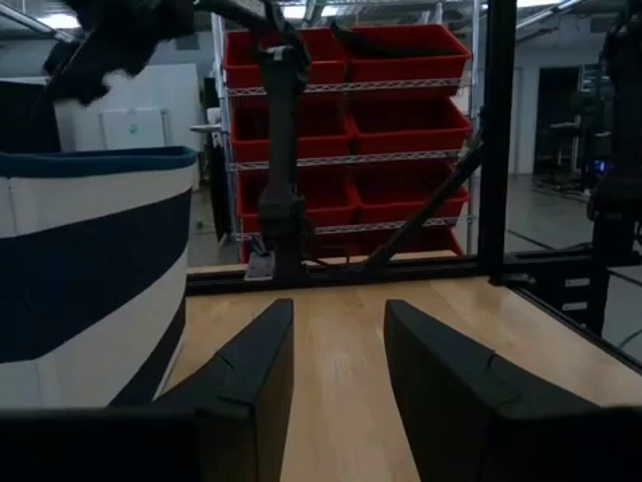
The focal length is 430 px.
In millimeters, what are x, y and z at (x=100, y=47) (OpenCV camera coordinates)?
(-190, -167, 364)

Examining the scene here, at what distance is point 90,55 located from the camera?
360 mm

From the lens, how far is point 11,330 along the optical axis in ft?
0.631

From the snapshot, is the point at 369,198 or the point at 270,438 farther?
the point at 369,198

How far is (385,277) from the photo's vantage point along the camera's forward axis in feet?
2.533

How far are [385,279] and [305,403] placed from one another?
1.260 ft

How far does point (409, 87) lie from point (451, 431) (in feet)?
7.248

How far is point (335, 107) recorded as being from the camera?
2147mm

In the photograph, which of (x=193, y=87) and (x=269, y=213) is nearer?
(x=269, y=213)

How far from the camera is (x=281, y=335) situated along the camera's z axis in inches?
3.26

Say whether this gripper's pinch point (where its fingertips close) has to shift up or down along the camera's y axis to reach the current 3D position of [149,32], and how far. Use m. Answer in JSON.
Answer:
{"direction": "up", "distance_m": 0.207}

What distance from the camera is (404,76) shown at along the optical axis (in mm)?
2070

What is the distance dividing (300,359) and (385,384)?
109 millimetres

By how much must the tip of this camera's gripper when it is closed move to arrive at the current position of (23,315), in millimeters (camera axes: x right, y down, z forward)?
(-147, 15, 88)

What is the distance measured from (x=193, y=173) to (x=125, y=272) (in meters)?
0.156

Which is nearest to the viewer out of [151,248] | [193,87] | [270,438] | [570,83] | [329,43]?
[270,438]

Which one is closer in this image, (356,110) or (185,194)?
(185,194)

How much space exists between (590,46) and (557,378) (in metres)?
5.615

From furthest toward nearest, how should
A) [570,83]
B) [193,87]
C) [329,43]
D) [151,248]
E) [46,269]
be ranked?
[570,83] → [193,87] → [329,43] → [151,248] → [46,269]

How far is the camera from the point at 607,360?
48.2 centimetres

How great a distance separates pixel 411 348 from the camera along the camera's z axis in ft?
0.288

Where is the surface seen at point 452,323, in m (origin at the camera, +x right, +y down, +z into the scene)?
(0.178, 0.112, 0.593)

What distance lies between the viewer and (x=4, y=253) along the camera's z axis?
7.20 inches

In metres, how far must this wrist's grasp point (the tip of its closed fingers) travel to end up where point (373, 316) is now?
0.528

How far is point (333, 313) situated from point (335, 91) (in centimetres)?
162.1

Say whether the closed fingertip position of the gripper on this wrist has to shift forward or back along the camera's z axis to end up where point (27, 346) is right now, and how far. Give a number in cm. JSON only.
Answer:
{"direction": "forward", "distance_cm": 9.2}

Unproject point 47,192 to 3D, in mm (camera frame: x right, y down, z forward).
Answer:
(-131, -23, 201)
